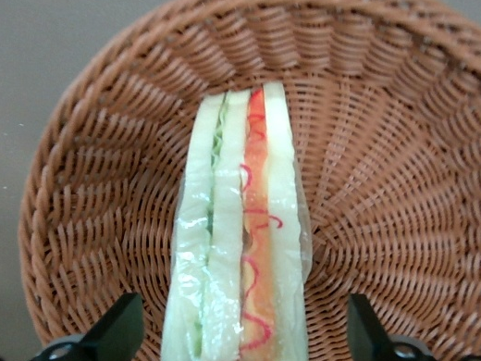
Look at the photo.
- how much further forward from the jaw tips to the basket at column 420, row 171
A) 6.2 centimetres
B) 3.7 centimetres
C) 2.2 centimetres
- A) 6.2 centimetres
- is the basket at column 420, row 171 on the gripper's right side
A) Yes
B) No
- A) Yes
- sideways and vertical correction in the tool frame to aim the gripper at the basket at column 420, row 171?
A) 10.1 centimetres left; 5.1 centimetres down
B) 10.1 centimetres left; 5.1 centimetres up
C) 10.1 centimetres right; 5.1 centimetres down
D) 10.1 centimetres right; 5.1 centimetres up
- D) 10.1 centimetres right; 5.1 centimetres up
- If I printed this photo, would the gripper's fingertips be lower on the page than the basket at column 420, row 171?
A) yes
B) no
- A) yes
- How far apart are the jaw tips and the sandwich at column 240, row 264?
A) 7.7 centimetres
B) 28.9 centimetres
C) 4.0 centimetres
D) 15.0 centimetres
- C) 4.0 centimetres
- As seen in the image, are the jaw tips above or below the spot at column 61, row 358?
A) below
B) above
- B) above
